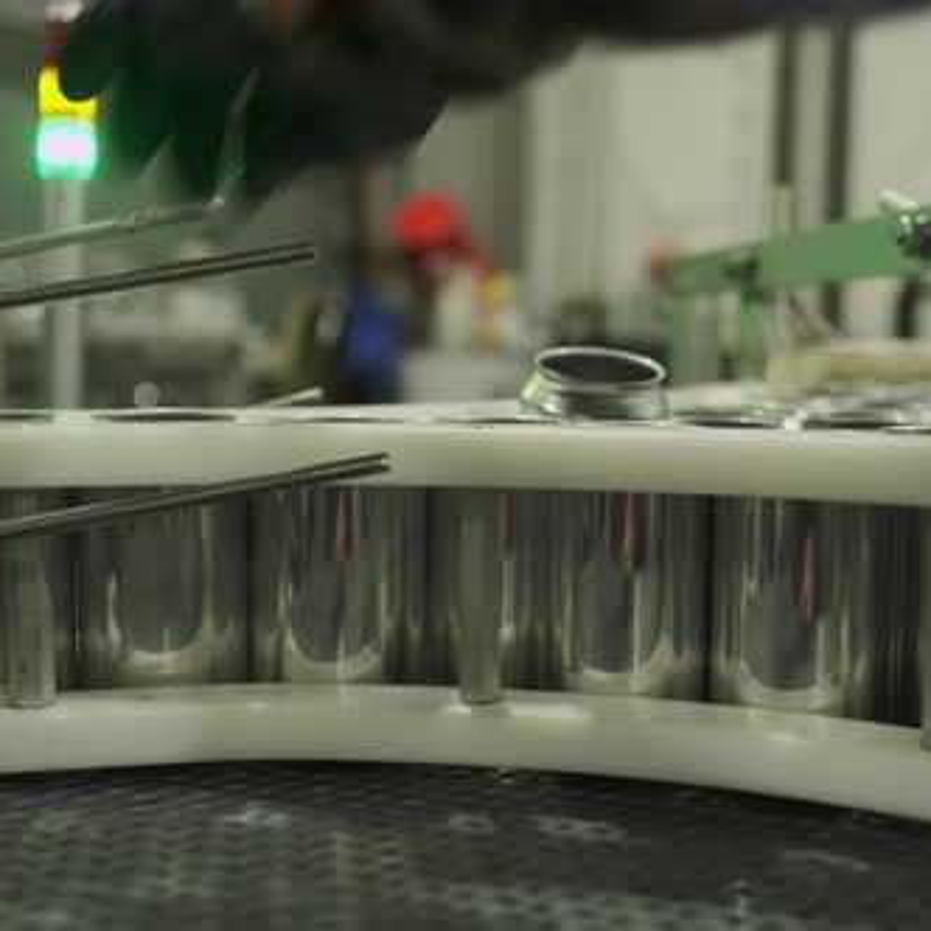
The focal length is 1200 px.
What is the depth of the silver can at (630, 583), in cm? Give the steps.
Opposite edges: (631, 492), (632, 696)
Real size ≈ 11.7 cm
Apparent size = √((632 - 631)² + (696 - 492)²) = 204 px
Distance from the camera = focal length · real size / apparent size = 1200 · 11.7 / 204 = 68.8 cm
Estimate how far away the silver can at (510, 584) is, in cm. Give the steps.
Opposite edges: (501, 490), (498, 690)
Real size ≈ 11.7 cm
Apparent size = √((501 - 498)² + (690 - 490)²) = 200 px
Distance from the camera = focal length · real size / apparent size = 1200 · 11.7 / 200 = 70.2 cm
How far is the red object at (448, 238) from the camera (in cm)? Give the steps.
Opposite edges: (390, 234), (488, 256)
Real size ≈ 28.8 cm
Apparent size = √((488 - 390)² + (256 - 234)²) = 100 px
Distance from the camera = focal length · real size / apparent size = 1200 · 28.8 / 100 = 345.6 cm
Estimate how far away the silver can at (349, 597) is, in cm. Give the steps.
Opposite edges: (338, 486), (338, 683)
Real size ≈ 11.5 cm
Apparent size = 683 - 486 = 197 px
Distance from the camera = focal length · real size / apparent size = 1200 · 11.5 / 197 = 70.1 cm
